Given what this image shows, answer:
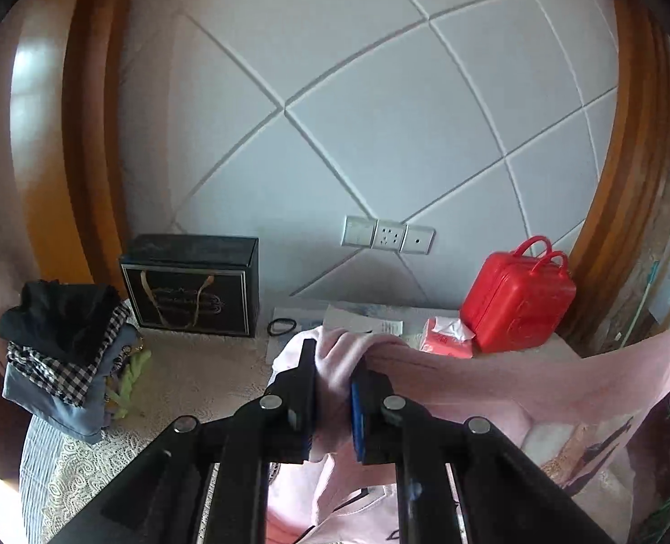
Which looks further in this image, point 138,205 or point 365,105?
point 138,205

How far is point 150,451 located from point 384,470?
0.389 ft

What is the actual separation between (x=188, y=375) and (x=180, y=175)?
0.480m

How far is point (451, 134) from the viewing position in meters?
0.583

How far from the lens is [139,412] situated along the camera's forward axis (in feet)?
1.178

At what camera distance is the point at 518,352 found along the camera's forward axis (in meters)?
0.614

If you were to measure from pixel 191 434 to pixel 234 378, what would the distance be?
46.5cm

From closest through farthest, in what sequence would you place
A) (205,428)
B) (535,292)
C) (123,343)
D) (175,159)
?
(205,428) → (123,343) → (535,292) → (175,159)

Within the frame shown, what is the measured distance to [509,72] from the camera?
1.534 feet

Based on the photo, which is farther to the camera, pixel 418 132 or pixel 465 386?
pixel 418 132

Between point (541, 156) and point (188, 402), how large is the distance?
106.7cm

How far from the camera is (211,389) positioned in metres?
0.442

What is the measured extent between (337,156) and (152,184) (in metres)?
0.491

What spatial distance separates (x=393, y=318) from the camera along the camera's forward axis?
0.670 metres

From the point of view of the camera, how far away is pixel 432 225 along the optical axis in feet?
2.398

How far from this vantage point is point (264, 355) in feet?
1.735

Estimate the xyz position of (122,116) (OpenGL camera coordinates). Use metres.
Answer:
(-0.534, 0.398, -0.464)

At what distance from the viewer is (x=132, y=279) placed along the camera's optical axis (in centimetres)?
44.4

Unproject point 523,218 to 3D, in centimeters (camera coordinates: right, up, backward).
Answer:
(59.9, 17.2, -72.4)

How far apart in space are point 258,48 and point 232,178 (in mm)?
325

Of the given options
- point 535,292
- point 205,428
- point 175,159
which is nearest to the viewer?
point 205,428

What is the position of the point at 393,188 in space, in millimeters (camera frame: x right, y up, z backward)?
(146, 210, -667)
